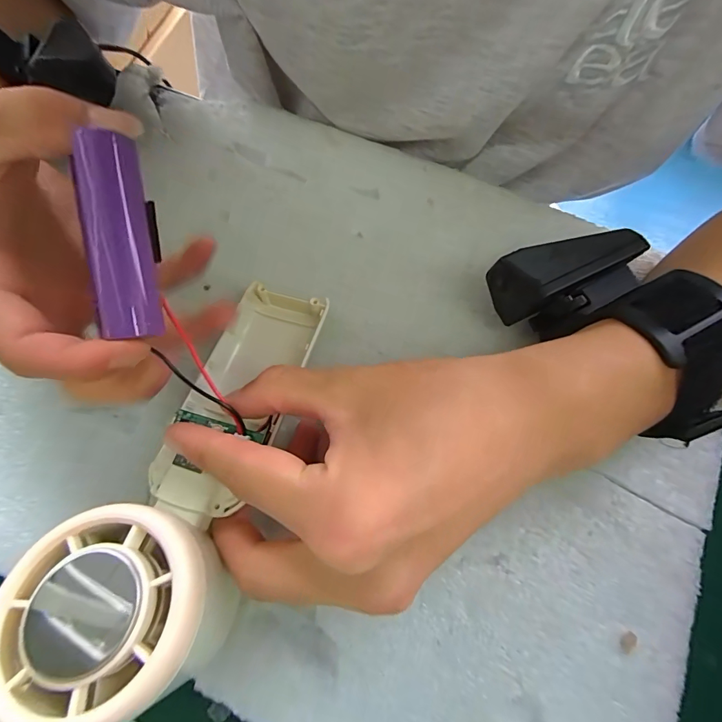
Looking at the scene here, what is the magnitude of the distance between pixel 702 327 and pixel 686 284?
0.020m

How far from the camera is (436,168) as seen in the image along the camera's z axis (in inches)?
9.10

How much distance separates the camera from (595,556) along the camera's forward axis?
161 mm

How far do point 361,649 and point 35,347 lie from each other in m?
0.160

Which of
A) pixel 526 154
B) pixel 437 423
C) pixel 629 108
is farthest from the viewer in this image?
pixel 526 154

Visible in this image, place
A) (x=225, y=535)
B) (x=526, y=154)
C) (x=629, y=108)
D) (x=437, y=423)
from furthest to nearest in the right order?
1. (x=526, y=154)
2. (x=629, y=108)
3. (x=225, y=535)
4. (x=437, y=423)

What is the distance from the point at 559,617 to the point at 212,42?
418 millimetres

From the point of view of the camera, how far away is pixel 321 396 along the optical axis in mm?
131

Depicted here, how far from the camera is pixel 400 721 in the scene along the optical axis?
0.469ft

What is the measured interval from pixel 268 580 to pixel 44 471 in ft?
0.415

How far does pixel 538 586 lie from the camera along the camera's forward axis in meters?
0.158

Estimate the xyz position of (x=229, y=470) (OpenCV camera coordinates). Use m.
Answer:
(-0.042, 0.034, 0.122)

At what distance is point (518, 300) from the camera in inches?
6.67

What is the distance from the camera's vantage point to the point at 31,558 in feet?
0.374

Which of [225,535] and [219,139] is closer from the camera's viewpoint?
[225,535]

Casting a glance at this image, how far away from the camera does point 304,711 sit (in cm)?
14.6

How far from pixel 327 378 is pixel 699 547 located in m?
0.173

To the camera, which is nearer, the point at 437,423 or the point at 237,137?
the point at 437,423

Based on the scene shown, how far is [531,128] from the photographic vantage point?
21.4 cm

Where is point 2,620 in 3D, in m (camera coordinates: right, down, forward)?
(-0.098, 0.071, 0.106)

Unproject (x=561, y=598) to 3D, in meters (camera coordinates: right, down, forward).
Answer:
(0.081, 0.096, 0.156)

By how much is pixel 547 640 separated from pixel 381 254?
0.621 ft

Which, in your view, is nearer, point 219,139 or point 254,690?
point 254,690
